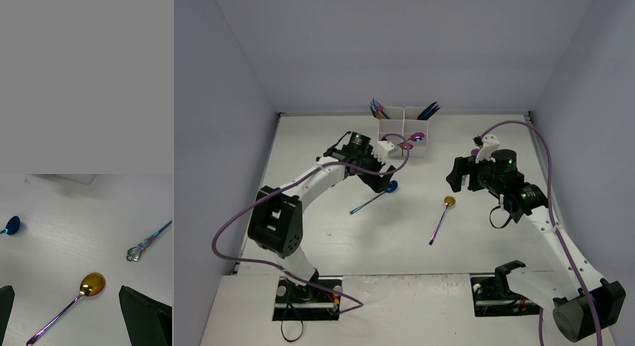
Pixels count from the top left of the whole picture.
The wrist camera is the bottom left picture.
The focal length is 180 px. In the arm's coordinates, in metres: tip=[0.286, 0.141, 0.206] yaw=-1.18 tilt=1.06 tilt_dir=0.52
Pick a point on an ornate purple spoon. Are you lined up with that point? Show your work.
Ornate purple spoon: pixel (168, 225)
Where the gripper would land if lowered vertically: (89, 295)
Offset right in the image ≈ 0.149 m
Offset up in the image ≈ 0.125 m
Image right, in the arm's axes = (cos(yaw), sin(yaw)) = (cos(-1.18), sin(-1.18)) = (0.381, -0.925)
Image up, in the arm's axes = (-sin(yaw), cos(yaw)) = (0.925, 0.381)
Move = offset right × image right + offset up × image up = 0.149 × (0.381, -0.925) + 0.125 × (0.925, 0.381) = (0.172, -0.090) m
Target = tip + move = (0.286, 0.141) + (0.172, -0.090) = (0.458, 0.051) m
Distance to move = √(0.172² + (-0.090)²) = 0.194 m
Lined up (within 0.02 m)? 0.194 ≥ 0.02, so no
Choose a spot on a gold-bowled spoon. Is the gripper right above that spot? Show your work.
Gold-bowled spoon: pixel (92, 284)
Where the gripper would land if lowered vertically: (89, 295)
Offset right in the image ≈ 0.006 m
Offset up in the image ≈ 0.019 m
Image right, in the arm's axes = (cos(yaw), sin(yaw)) = (cos(-1.18), sin(-1.18)) = (0.381, -0.925)
Image up, in the arm's axes = (-sin(yaw), cos(yaw)) = (0.925, 0.381)
Move = offset right × image right + offset up × image up = 0.006 × (0.381, -0.925) + 0.019 × (0.925, 0.381) = (0.020, 0.002) m
Target = tip + move = (0.286, 0.141) + (0.020, 0.002) = (0.306, 0.143) m
Distance to move = √(0.020² + 0.002²) = 0.02010 m
Lined up (within 0.02 m)? 0.02010 ≥ 0.02, so no
